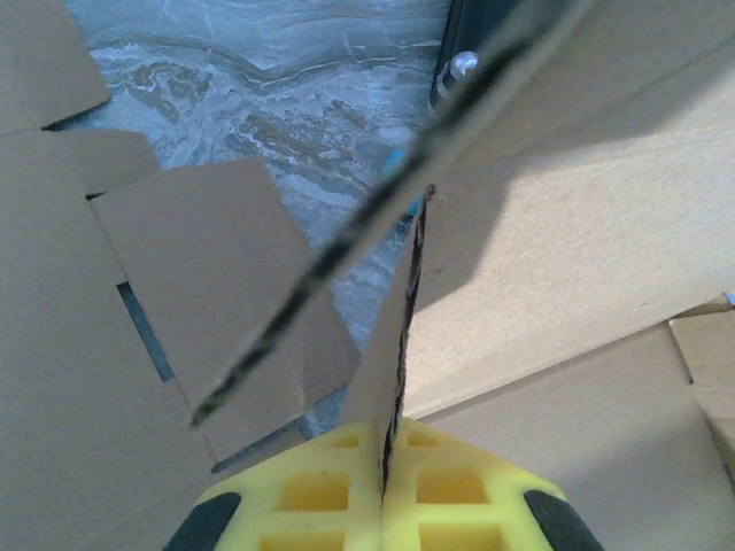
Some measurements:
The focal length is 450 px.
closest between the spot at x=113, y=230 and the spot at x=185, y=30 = spot at x=113, y=230
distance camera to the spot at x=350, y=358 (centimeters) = 27.7
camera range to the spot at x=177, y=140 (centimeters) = 29.2
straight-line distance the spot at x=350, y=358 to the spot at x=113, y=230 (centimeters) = 15.3
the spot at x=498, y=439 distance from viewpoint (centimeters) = 26.0
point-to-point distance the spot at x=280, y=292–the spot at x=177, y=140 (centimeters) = 12.4
